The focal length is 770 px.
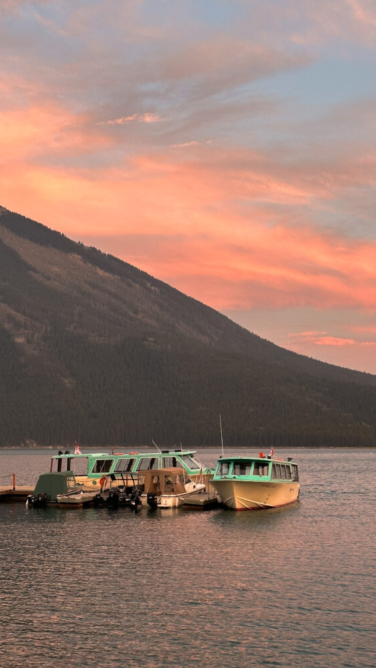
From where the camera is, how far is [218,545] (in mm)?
58795

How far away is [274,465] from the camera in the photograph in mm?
79771

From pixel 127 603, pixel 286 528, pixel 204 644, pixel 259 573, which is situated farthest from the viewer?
pixel 286 528

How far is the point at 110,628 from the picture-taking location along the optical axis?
35116 mm

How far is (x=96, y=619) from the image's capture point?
1445 inches

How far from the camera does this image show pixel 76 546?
58920 mm

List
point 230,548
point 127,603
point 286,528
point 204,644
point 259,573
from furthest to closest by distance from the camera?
point 286,528 > point 230,548 > point 259,573 > point 127,603 > point 204,644

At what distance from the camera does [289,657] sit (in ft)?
102

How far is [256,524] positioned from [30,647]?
134ft

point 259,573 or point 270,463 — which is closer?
point 259,573

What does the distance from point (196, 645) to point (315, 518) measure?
48.5 meters

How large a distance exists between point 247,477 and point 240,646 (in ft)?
144

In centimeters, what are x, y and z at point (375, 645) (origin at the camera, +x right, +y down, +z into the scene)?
(803, 1336, 3296)

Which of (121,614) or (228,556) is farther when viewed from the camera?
(228,556)

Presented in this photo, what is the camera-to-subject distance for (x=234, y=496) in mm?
75265

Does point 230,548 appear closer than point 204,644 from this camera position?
No

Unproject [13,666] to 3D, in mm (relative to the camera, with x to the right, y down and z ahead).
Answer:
(-6785, 12951, 29961)

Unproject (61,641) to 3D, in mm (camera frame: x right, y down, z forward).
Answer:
(-5422, 13207, 32991)

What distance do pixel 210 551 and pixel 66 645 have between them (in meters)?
24.9

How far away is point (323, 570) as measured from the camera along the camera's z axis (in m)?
49.5

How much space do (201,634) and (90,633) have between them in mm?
4955

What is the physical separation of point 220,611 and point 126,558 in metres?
16.1

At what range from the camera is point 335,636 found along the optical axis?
112 ft
